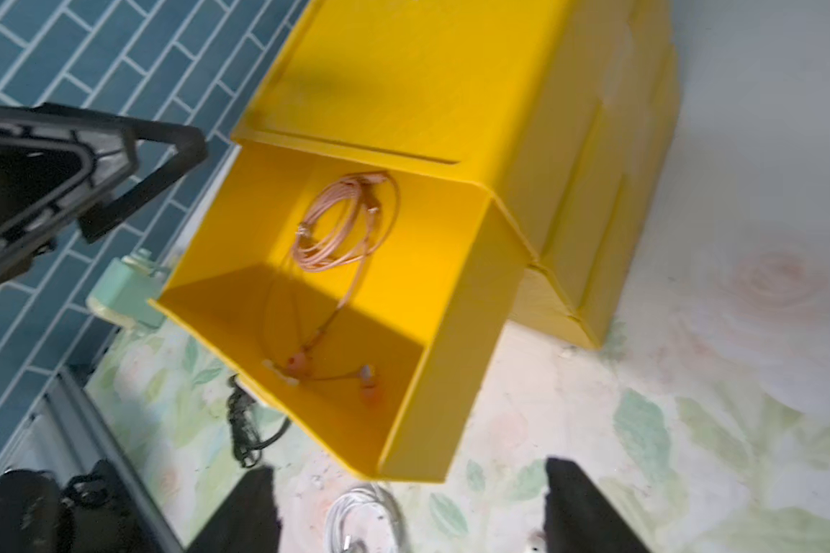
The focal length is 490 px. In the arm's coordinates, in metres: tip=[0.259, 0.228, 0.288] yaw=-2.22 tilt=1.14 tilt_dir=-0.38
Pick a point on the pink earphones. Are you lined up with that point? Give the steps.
Pink earphones: pixel (343, 222)
Going straight down, the gripper lands at: (632, 544)
Error right in the picture ≈ -0.112 m
Error up in the picture ≈ 0.160 m
Picture right, in the arm's axes = (cos(yaw), sin(yaw)) = (cos(-2.22), sin(-2.22)) = (-0.605, -0.797)
Picture up, in the arm's axes = (-sin(yaw), cos(yaw)) = (0.797, -0.605)
Move = error right × picture right + error up × picture up = -0.112 × (-0.605, -0.797) + 0.160 × (0.797, -0.605) = (0.195, -0.008) m
New position = tip + move = (0.259, 0.228) + (0.195, -0.008) = (0.454, 0.220) m
Length of the move = √(0.195² + (-0.008)²) = 0.195 m
Lined up (within 0.02 m)? 0.195 ≥ 0.02, so no
